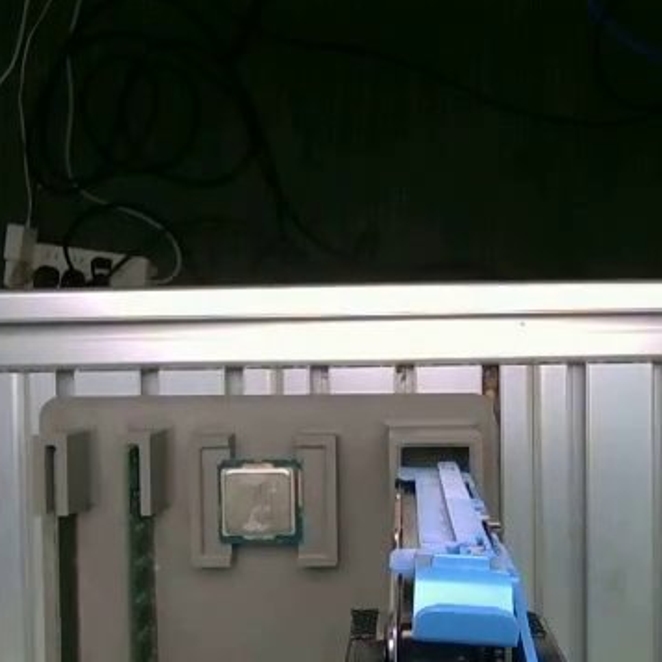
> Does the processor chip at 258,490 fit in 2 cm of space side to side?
no
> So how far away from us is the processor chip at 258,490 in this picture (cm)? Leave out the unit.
32.3
